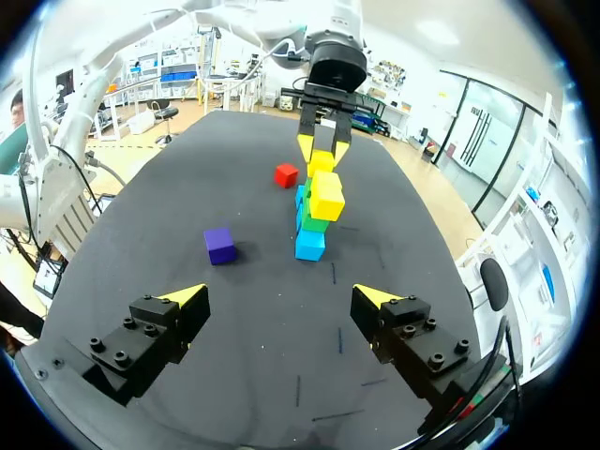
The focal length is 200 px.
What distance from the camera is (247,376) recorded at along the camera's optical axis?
0.14m

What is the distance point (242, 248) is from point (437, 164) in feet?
15.58

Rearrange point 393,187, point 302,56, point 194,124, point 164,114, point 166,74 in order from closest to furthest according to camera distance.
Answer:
point 302,56
point 393,187
point 194,124
point 164,114
point 166,74

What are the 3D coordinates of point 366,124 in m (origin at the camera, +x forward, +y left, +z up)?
(3.556, -1.632, 1.963)

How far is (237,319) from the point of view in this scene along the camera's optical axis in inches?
7.13

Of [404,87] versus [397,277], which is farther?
[404,87]

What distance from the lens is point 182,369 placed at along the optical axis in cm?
12.7

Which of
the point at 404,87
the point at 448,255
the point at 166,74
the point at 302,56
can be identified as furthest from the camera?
the point at 404,87

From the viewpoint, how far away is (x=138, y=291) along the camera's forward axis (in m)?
0.17

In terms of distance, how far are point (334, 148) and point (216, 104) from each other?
3924 millimetres

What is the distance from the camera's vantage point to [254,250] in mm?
248

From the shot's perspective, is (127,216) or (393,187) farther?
(393,187)

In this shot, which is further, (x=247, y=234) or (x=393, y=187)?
(x=393, y=187)

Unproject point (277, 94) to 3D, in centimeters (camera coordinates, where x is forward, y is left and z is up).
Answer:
(346.5, 21.1, 253.4)

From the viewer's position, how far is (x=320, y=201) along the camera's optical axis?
0.673 ft

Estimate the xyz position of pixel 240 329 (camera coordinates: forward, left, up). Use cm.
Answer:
(17.4, 4.7, -11.2)

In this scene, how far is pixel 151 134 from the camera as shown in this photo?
208.8cm

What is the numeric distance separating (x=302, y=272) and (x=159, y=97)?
5.12 m

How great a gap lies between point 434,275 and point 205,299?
0.35 meters

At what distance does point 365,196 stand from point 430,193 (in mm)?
2659

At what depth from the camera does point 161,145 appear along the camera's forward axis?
1.88 metres

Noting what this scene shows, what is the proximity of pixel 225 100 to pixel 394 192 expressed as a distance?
281.3 cm

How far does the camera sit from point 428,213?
40.1cm
